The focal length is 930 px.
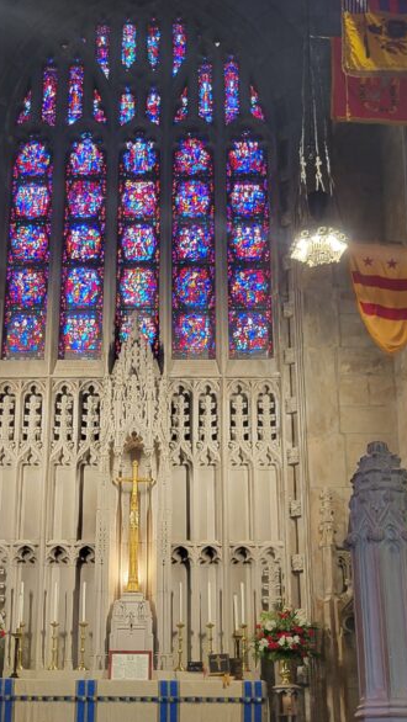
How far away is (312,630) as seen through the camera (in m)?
11.9

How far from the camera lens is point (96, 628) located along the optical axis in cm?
1241

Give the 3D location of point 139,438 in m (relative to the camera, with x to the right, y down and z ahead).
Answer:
(-0.92, 1.11, 13.32)

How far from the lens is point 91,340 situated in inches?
583

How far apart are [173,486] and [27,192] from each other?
579 cm

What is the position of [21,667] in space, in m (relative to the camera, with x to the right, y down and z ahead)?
(-2.47, 4.17, 12.20)

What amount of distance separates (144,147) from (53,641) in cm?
850

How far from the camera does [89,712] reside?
1006 centimetres

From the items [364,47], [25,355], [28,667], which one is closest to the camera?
[364,47]

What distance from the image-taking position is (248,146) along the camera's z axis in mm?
16165

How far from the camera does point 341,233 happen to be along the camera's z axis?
11915 mm

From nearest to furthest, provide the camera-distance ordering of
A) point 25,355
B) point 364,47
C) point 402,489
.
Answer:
point 402,489 → point 364,47 → point 25,355

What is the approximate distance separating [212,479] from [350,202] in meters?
4.87

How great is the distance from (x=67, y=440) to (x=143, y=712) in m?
4.86

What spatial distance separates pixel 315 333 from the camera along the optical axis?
14182 millimetres

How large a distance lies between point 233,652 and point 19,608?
121 inches

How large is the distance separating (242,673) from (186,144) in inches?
352

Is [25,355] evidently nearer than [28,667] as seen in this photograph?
No

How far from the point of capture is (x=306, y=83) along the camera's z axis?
1463 centimetres

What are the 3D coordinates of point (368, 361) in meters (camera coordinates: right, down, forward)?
(2.42, 0.03, 13.95)

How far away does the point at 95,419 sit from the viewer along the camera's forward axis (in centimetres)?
1404

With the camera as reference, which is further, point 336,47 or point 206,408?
point 206,408

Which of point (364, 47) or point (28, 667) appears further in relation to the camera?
point (28, 667)
